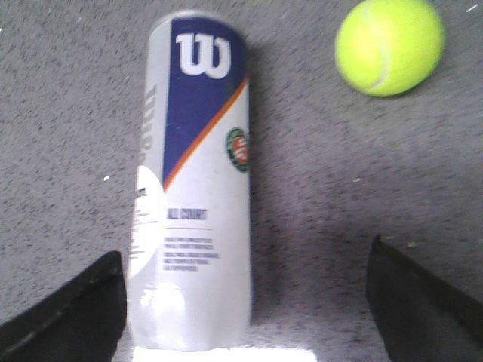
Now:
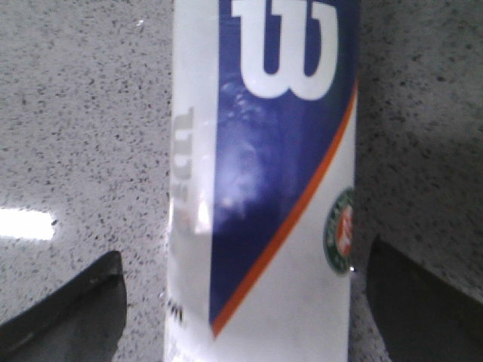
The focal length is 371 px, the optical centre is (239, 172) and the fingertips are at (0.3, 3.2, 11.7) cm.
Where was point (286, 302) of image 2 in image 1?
[203, 171]
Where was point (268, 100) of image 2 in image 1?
[193, 76]
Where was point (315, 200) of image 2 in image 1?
[219, 123]
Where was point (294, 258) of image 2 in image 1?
[208, 150]
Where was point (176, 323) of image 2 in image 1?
[141, 197]
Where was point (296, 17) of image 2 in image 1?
[208, 42]
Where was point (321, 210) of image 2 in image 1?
[223, 130]
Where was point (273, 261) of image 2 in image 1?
[196, 150]
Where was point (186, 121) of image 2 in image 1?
[152, 92]
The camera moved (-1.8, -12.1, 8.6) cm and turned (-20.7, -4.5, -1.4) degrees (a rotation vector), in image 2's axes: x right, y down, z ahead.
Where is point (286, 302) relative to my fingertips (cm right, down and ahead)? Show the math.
Same point in image 1: (203, 171)
Lens distortion: small
Without the rotation = (203, 171) rotated by (20.7, 4.5, 1.4) degrees = (233, 30)
Parallax in y = 30 − 302 = -272 px
Pixels from centre = 30 − 172 = -142 px
Depth = (focal length × move down − pixels from centre × move ahead) / parallax = (371 × (-12.1) − (-142) × 8.6) / (-272) = (-4489.1 − (-1221.2)) / (-272) = -3267.9 / (-272) = 12.0 cm
Right of the camera = (x − centre x) × depth / focal length = (286 − 239) × 12.0 / 371 = 1.5 cm
Down from the camera = (y − centre y) × depth / focal length = (302 − 172) × 12.0 / 371 = 4.2 cm
Offset = (right, down, depth) − fingertips = (1.5, 4.2, 12.0) − (0.3, 3.2, 11.7) = (1.2, 1.0, 0.3) cm
Between the fingers? maybe
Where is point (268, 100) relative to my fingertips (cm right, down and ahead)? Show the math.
Same point in image 1: (193, 76)
Lens distortion: small
Without the rotation = (193, 76) rotated by (20.7, 4.5, 1.4) degrees = (222, -89)
Parallax in y = -89 − 100 = -189 px
Pixels from centre = -89 − 172 = -261 px
Depth = (focal length × move down − pixels from centre × move ahead) / parallax = (371 × (-12.1) − (-261) × 8.6) / (-189) = (-4489.1 − (-2244.6)) / (-189) = -2244.5 / (-189) = 11.9 cm
Right of the camera = (x − centre x) × depth / focal length = (268 − 239) × 11.9 / 371 = 0.9 cm
Down from the camera = (y − centre y) × depth / focal length = (100 − 172) × 11.9 / 371 = -2.3 cm
Offset = (right, down, depth) − fingertips = (0.9, -2.3, 11.9) − (0.3, 3.2, 11.7) = (0.6, -5.5, 0.2) cm
Between the fingers? no
